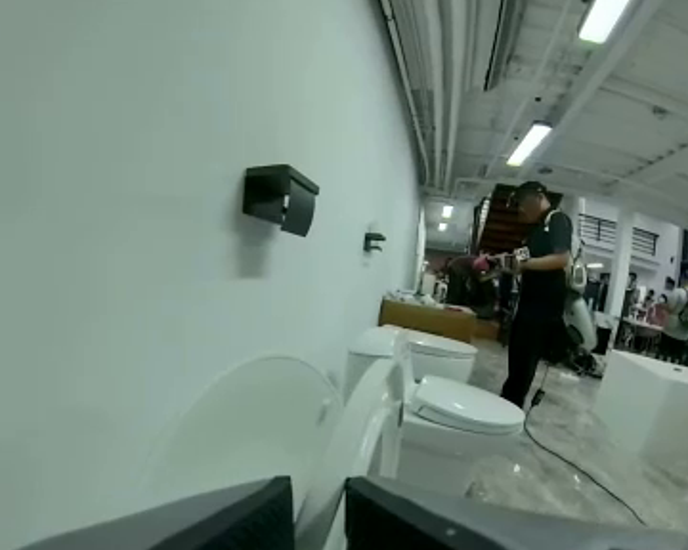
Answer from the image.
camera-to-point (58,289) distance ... 25.3 centimeters
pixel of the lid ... (253,421)
